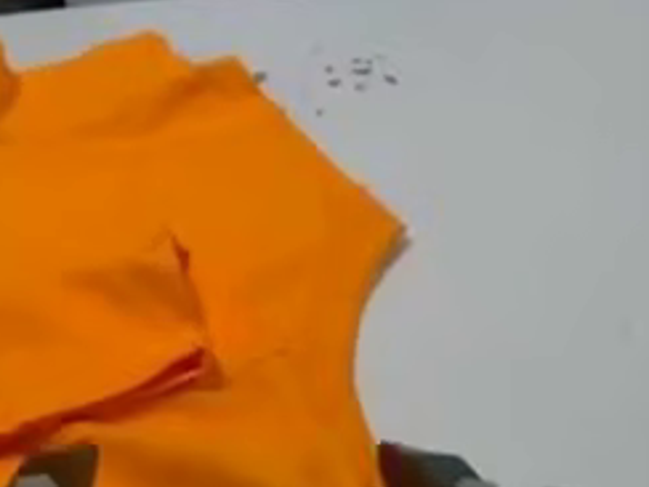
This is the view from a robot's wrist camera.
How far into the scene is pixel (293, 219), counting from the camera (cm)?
Maybe 34.8 cm.
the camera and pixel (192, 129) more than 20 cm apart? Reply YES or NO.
YES.
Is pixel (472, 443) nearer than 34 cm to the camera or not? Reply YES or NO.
YES.
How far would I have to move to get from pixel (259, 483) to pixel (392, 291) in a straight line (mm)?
I get 98 mm.
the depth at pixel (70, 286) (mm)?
The camera is 310 mm from pixel (70, 286).
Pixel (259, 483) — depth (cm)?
Looks like 23.7 cm.
